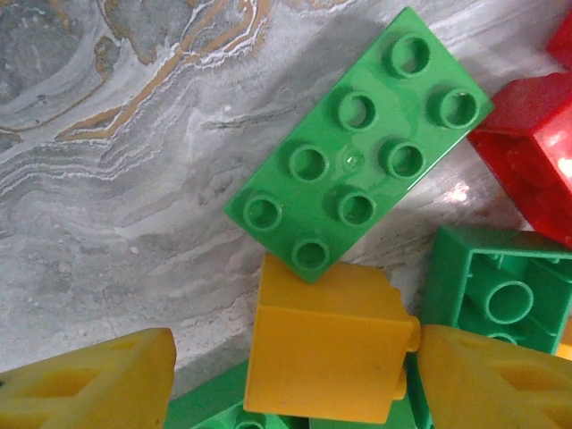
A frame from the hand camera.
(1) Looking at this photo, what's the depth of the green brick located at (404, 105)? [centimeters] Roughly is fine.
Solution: 8 centimeters
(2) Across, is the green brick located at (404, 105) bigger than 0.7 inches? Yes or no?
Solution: yes
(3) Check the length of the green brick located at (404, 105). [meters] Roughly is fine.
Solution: 0.06 meters
